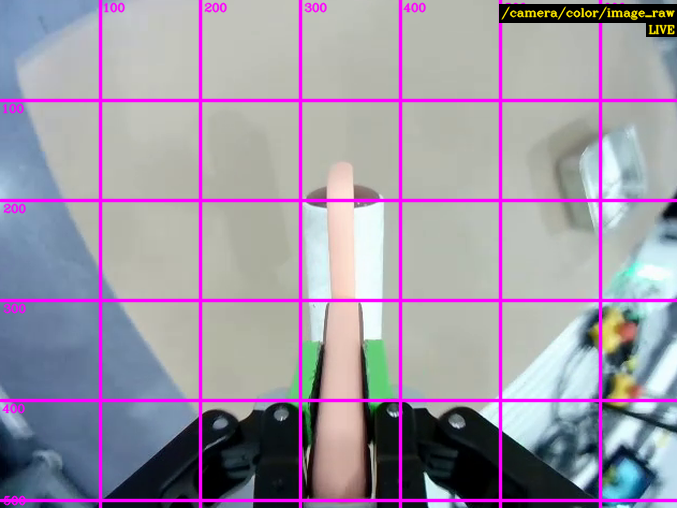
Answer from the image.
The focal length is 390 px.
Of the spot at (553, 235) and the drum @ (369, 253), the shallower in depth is the drum @ (369, 253).
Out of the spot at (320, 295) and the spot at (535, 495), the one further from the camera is the spot at (320, 295).
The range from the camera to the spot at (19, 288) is 718mm.
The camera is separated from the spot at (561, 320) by 500mm.
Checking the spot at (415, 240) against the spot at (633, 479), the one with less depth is the spot at (415, 240).
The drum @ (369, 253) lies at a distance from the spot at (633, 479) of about 1164mm.
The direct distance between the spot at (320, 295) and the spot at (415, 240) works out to 226mm.
